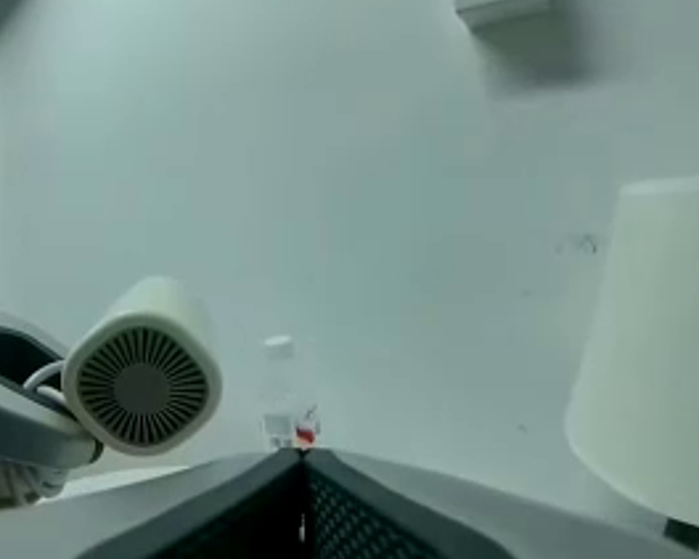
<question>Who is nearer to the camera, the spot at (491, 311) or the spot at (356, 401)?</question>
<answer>spot at (491, 311)</answer>
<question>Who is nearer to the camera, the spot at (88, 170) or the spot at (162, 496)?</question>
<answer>spot at (162, 496)</answer>
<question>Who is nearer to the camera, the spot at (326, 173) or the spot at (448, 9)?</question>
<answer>spot at (448, 9)</answer>
